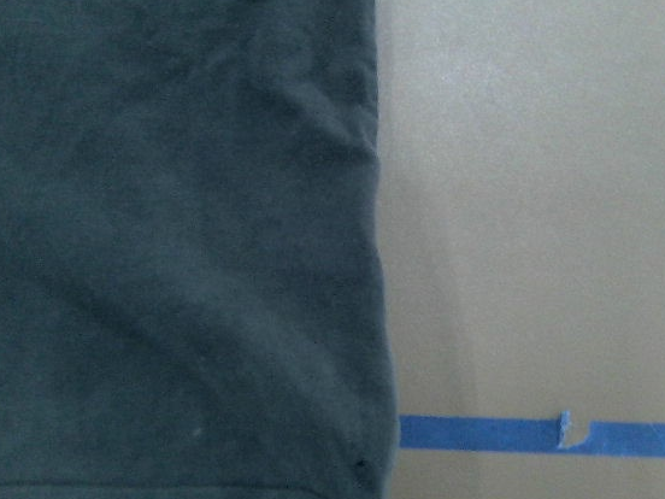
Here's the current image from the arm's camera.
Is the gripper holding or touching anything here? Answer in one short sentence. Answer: No gripper fingers are visible, so nothing can be seen being held or touched.
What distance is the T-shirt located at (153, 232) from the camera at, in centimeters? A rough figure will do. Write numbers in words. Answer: nineteen centimetres
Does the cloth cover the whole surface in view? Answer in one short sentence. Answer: No, the right side of the surface is left uncovered.
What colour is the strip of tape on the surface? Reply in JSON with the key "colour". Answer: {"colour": "blue"}
